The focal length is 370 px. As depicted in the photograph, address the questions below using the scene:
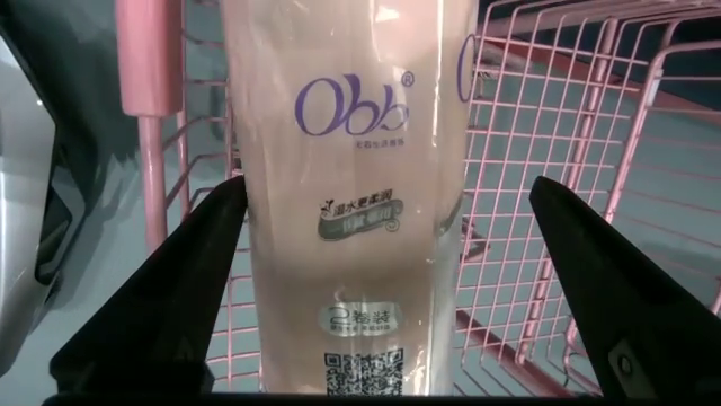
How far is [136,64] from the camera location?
4.30 inches

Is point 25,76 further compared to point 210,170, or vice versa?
point 210,170

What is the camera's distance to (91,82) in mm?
671

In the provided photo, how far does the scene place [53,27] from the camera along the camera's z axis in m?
0.628

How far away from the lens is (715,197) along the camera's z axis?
43.94 inches

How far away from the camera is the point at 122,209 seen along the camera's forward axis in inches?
29.95

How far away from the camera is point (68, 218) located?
0.576 meters

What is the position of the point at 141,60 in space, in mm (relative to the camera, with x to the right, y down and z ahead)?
(-65, -43, 109)

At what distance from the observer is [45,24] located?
2.048 feet

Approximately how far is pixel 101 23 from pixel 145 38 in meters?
0.713

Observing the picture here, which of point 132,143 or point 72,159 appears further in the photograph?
point 132,143

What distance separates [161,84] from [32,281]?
60.5 centimetres

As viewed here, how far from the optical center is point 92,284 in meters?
0.798

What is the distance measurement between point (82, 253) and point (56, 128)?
1.170 feet

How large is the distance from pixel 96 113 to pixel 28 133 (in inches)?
8.31

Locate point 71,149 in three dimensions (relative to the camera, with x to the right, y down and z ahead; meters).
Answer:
(-0.467, -0.087, 0.592)

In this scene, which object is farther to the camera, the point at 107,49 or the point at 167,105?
the point at 107,49

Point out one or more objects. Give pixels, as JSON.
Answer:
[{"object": "pale paper pack", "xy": [349, 226]}, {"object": "pink cart", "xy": [564, 124]}]
